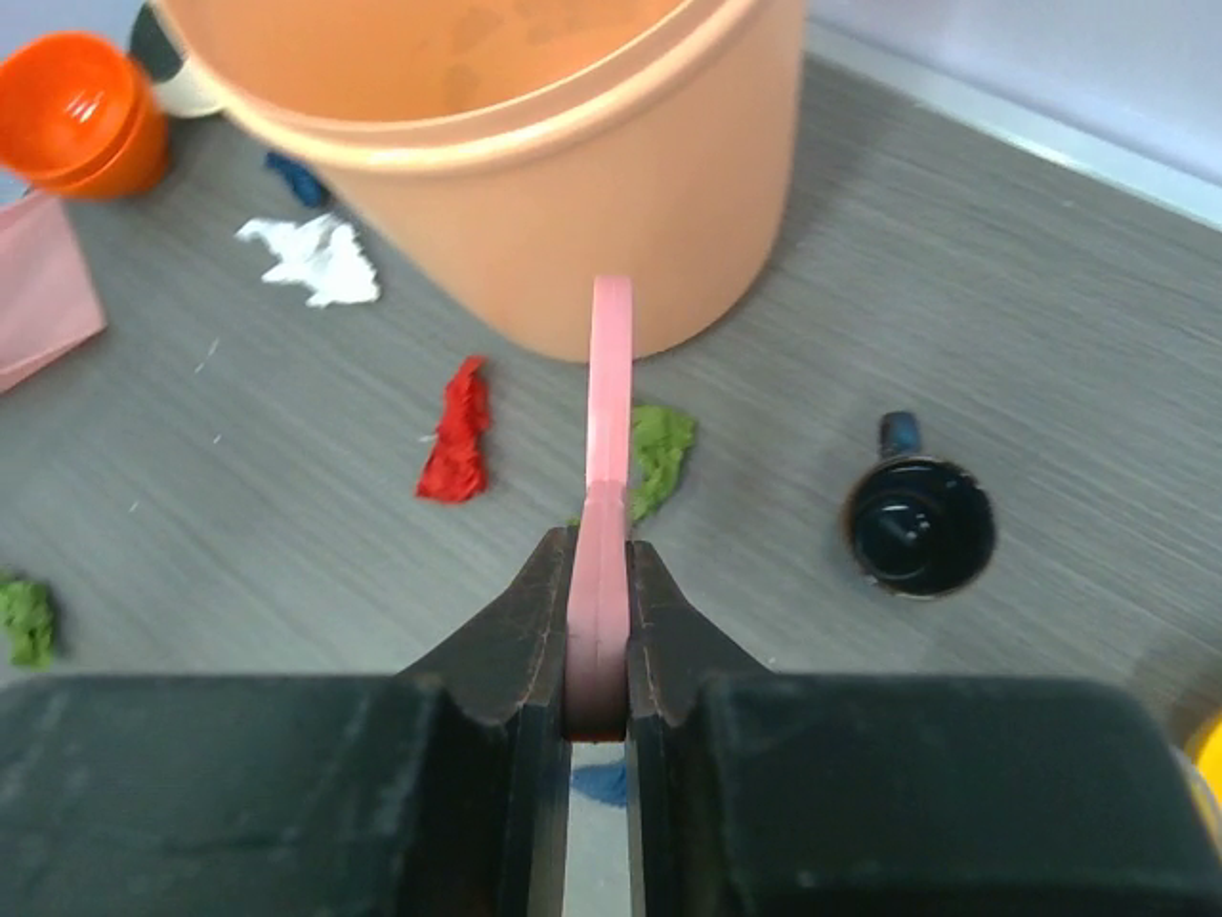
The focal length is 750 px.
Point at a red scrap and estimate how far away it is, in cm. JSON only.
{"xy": [455, 430], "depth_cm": 44.0}
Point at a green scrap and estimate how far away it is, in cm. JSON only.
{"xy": [659, 449], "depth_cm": 41.7}
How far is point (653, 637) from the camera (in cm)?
9.1
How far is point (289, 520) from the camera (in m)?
0.468
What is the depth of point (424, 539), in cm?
44.6
